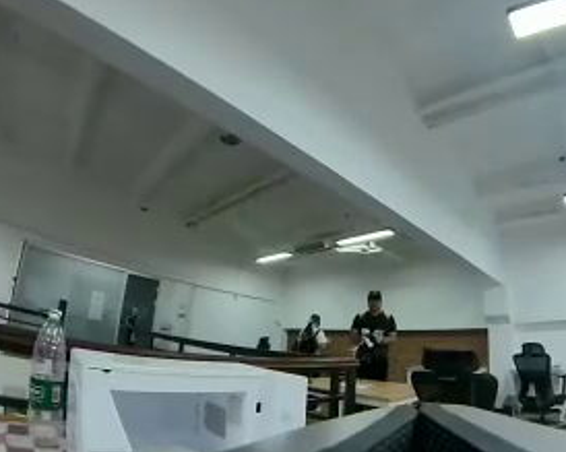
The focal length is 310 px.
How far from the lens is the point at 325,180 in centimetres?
211.1

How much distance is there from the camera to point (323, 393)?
1.933 meters

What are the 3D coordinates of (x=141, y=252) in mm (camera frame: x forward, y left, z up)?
(6199, 2697, -473)

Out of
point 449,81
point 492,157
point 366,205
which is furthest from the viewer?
point 492,157

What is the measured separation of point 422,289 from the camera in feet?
16.374

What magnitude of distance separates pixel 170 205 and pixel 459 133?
5548mm

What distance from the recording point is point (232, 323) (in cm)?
629.1

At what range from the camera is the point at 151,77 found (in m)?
1.498

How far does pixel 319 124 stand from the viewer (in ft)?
6.526

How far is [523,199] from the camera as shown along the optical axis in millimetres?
3573

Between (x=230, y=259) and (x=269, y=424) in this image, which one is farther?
(x=230, y=259)

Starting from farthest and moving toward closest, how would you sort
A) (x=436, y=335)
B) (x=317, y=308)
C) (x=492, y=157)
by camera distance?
(x=317, y=308)
(x=436, y=335)
(x=492, y=157)

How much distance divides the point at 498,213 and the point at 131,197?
6.628m

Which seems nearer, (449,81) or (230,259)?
(449,81)

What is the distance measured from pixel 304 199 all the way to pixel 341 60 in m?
3.189

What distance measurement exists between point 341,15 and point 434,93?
4.173 ft

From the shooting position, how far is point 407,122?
9.094ft

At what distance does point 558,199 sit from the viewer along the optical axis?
11.164ft

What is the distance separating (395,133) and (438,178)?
2.786ft

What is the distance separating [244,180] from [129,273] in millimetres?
2928

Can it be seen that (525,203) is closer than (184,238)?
Yes

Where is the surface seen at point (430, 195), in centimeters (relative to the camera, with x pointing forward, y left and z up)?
(283.9, -142.6, 33.0)

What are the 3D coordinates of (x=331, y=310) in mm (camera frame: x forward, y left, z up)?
(6079, -900, -1683)
